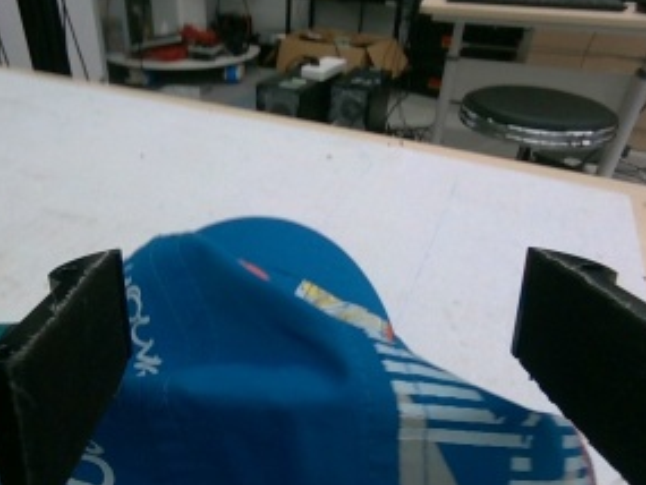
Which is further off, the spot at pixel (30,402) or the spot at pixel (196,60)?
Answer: The spot at pixel (196,60).
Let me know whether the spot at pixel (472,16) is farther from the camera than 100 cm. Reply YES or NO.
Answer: YES.
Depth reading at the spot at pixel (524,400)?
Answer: 22.7 cm.
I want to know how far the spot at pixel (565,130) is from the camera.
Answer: 103.8 cm.
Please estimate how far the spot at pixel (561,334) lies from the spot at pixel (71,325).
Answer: 8.3 cm.
